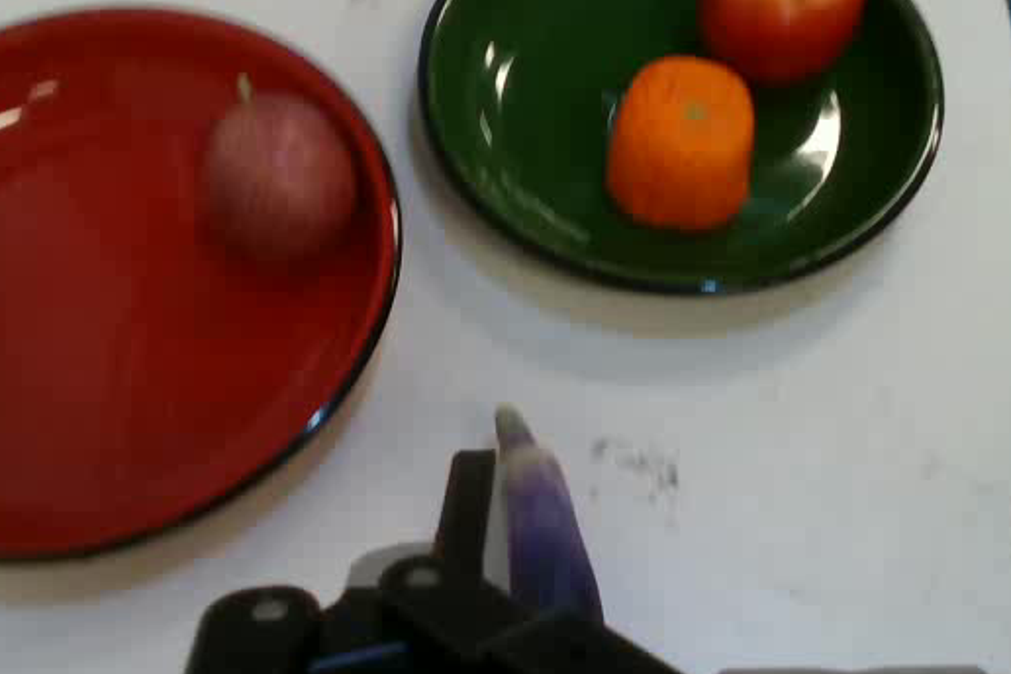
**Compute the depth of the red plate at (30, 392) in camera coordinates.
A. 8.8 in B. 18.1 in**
B.

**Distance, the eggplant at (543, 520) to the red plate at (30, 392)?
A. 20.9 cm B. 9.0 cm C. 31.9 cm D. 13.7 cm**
A.

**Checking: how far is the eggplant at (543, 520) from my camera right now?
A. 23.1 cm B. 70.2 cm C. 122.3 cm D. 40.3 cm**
D.

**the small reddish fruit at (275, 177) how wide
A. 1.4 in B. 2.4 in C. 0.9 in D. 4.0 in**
B.

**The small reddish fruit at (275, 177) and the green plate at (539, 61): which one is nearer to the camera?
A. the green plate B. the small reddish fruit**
B.

